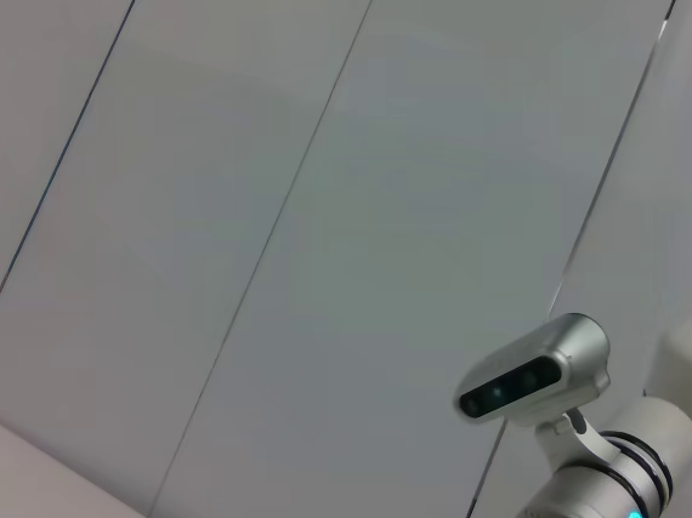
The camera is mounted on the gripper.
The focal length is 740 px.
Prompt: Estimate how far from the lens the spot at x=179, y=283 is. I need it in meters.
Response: Approx. 1.074 meters.

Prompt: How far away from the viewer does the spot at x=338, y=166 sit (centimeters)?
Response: Approx. 103.6 centimeters.

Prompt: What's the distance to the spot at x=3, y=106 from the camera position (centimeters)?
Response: Approx. 106.5 centimeters.

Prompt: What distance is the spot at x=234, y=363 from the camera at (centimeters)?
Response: Approx. 101.7 centimeters.

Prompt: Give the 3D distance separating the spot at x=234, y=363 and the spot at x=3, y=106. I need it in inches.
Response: Approx. 19.8 inches.

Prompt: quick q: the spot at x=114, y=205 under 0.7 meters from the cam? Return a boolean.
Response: False

